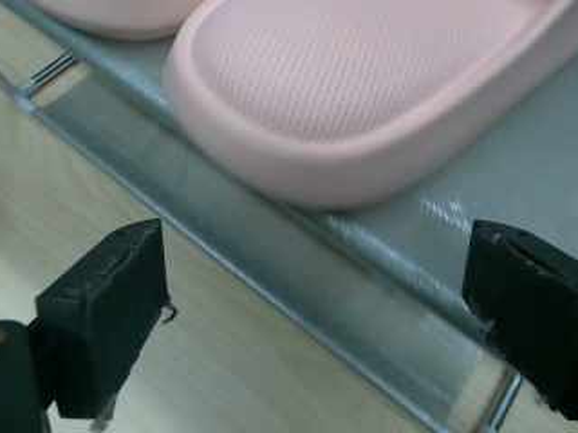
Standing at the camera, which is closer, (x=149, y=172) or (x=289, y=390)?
(x=289, y=390)

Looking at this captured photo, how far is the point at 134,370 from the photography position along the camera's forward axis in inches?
10.85

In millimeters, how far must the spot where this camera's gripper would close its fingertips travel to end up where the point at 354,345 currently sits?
202

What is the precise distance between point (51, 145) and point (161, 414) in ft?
0.829

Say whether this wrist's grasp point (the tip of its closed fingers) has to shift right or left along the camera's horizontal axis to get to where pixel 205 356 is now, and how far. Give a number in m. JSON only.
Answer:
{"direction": "left", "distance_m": 0.067}

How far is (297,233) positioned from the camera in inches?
12.68

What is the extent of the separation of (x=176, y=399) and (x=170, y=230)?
5.05 inches

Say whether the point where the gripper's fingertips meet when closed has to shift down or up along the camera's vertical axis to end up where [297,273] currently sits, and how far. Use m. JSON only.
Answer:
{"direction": "down", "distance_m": 0.038}

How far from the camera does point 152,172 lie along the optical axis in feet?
1.113

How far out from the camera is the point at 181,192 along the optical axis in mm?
333

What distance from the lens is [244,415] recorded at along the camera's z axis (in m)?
0.268

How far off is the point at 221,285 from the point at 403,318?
0.141 m

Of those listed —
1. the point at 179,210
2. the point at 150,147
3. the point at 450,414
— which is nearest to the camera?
the point at 450,414

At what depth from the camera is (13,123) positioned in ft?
1.176

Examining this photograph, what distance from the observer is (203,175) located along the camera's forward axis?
34.0cm

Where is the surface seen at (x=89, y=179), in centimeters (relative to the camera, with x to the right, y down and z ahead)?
(-17.4, -3.2, 33.7)

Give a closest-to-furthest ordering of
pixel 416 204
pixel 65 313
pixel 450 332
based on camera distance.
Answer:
pixel 65 313 → pixel 416 204 → pixel 450 332

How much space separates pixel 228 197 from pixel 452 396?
0.226 metres

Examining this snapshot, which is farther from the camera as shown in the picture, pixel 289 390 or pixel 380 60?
pixel 289 390

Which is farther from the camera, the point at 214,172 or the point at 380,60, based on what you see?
the point at 214,172

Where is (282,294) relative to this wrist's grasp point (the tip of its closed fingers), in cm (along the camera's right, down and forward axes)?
(-1.2, 5.4, 18.9)

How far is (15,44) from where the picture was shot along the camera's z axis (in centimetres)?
39.8

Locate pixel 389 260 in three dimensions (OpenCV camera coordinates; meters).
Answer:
(0.035, 0.015, 0.137)

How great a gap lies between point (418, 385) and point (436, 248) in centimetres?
19.1

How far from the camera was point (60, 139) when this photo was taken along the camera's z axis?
0.353 meters

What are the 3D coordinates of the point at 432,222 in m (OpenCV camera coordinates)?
(0.048, 0.002, 0.131)

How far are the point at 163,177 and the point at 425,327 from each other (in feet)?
0.802
